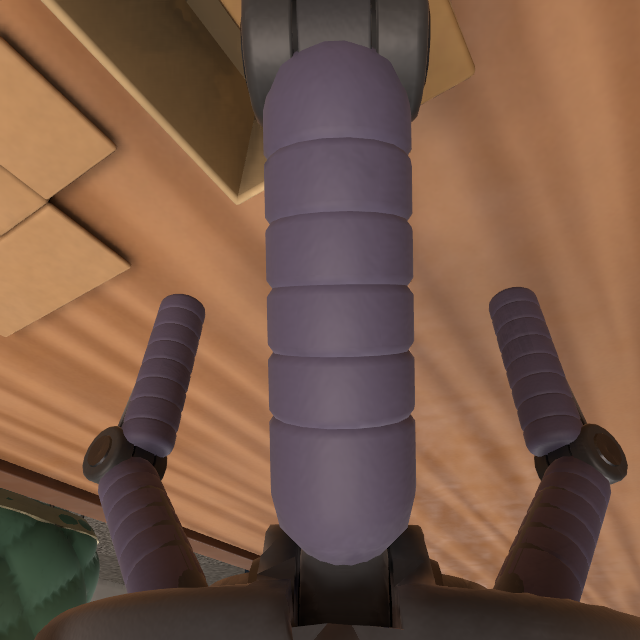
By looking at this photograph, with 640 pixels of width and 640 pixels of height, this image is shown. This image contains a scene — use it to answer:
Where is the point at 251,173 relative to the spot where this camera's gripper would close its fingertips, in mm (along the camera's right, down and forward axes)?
(-26, -18, 11)

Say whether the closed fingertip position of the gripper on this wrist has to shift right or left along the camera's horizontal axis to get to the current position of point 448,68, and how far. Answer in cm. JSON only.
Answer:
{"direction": "right", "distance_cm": 2.2}

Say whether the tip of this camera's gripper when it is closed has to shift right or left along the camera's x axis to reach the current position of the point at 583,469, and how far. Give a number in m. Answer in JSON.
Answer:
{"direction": "right", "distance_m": 0.053}

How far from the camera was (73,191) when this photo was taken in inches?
8.30

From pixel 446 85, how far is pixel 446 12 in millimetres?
15

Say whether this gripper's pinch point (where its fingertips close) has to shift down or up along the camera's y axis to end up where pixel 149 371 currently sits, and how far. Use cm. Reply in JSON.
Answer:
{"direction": "down", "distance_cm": 3.8}

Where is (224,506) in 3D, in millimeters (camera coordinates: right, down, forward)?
(-100, 195, 519)

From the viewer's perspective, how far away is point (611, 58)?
16.4cm

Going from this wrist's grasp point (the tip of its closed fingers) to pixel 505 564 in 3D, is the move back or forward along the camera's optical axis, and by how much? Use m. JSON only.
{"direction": "back", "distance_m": 0.036}

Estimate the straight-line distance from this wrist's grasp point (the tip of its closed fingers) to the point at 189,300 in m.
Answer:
0.05

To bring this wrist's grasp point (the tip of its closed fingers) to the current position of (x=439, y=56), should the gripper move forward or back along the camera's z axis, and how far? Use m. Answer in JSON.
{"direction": "back", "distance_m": 0.026}

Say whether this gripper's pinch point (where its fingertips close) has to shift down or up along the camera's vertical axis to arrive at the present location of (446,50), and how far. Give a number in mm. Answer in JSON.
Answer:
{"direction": "up", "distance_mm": 32}

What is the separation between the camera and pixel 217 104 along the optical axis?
0.480ft

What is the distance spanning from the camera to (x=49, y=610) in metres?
0.60

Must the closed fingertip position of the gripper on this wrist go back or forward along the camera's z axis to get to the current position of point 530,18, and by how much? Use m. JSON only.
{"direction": "forward", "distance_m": 0.025}

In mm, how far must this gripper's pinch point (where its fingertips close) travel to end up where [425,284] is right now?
129

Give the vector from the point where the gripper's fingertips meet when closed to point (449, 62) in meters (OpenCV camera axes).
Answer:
(0.021, -0.031, -0.025)

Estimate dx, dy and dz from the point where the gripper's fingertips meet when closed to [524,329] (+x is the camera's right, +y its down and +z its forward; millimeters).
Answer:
(49, 27, 4)
